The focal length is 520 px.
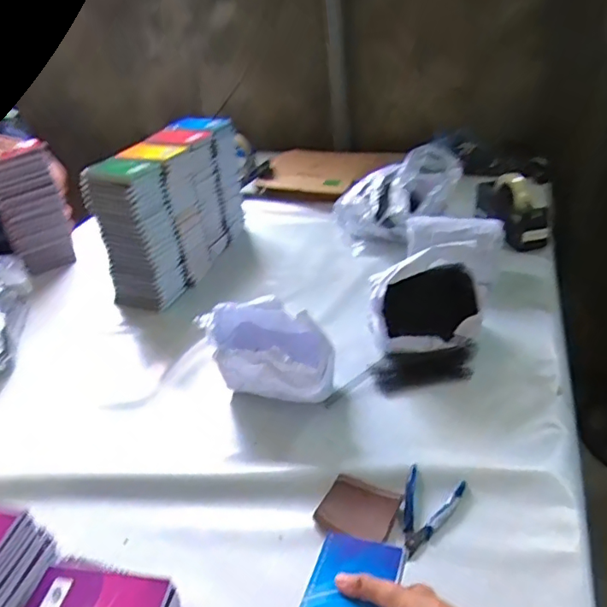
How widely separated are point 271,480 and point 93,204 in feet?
2.291

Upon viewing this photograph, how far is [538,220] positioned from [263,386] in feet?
2.443

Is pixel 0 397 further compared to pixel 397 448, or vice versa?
pixel 0 397

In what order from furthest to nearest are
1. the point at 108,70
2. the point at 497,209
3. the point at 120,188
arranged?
the point at 108,70, the point at 497,209, the point at 120,188

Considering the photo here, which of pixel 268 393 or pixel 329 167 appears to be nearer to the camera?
pixel 268 393

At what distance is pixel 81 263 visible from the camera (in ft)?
4.411

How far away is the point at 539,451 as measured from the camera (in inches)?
28.13

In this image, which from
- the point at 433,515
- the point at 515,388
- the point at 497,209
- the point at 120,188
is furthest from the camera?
the point at 497,209

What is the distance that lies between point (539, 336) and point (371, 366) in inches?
12.33

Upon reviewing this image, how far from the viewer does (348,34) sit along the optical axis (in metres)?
1.842

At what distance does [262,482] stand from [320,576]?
21.8 centimetres

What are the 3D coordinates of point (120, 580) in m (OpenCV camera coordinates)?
(-0.174, 0.263, 0.493)

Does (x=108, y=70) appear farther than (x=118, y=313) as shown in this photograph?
Yes

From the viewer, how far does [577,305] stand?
158.2 centimetres

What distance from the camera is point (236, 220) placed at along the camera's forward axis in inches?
54.70

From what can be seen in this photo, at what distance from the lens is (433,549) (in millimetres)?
618

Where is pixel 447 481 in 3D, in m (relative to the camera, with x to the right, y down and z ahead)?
(0.187, 0.231, 0.676)

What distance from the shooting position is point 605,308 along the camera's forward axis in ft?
5.042

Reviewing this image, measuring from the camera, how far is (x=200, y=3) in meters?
1.807

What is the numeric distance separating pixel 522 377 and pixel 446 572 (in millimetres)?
368

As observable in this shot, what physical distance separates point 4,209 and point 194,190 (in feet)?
1.616

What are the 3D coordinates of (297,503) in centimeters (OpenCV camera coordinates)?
(-0.8, 26.0, 67.7)

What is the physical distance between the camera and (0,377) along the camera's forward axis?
94.6 cm
